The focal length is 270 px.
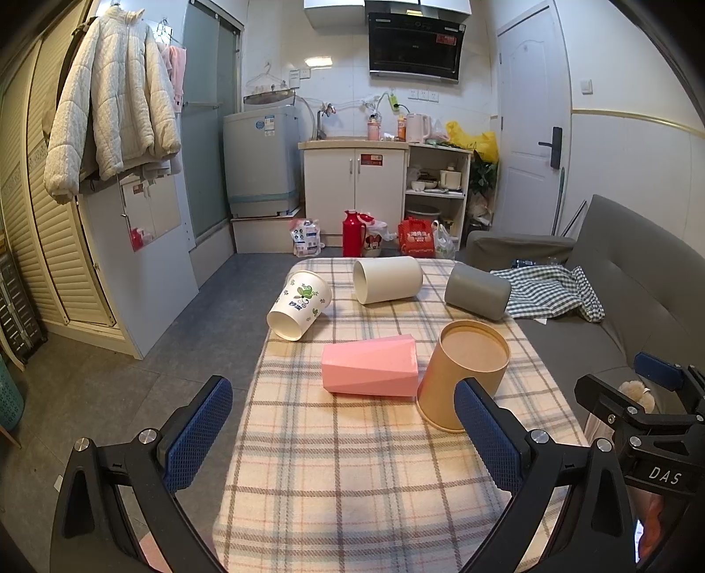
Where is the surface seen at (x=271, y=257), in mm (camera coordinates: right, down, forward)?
(-518, -327, 1919)

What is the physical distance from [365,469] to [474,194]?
226.8 centimetres

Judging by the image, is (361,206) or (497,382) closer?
(497,382)

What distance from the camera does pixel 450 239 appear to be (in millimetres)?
1761

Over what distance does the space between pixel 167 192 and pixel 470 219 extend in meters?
2.20

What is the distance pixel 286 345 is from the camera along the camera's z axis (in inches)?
14.18

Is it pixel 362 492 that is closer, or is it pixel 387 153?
pixel 362 492

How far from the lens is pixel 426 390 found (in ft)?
0.83

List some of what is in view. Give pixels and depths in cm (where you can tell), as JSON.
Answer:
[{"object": "grey cup", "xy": [478, 290], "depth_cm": 38.8}, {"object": "cream cup", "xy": [388, 280], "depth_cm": 41.5}, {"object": "tan paper cup", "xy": [461, 375]}, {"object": "white printed paper cup", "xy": [300, 304], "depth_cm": 35.2}, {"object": "plaid-covered table", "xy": [353, 476], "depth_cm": 20.9}, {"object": "pink faceted cup", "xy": [370, 366], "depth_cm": 26.2}]

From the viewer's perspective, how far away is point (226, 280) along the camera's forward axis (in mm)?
1631

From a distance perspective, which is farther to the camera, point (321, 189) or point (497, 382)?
point (321, 189)

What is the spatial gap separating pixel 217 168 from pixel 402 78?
163.3 cm

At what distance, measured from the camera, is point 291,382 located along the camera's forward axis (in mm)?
306

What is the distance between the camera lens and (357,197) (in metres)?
1.83

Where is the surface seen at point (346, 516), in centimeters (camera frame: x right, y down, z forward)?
(0.3, 18.0, 17.5)

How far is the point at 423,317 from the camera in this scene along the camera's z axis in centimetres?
41.6

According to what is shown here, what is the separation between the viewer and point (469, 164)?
1680 millimetres

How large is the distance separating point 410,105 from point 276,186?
4.237 feet
